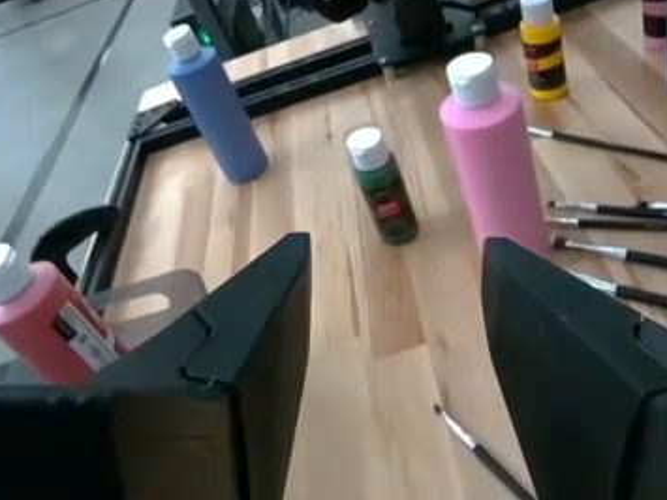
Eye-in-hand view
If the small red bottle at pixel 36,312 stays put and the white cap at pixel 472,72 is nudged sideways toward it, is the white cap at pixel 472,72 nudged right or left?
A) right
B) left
B)
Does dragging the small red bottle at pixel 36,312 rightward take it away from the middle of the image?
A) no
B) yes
A)
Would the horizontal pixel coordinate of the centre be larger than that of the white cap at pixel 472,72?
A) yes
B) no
B)
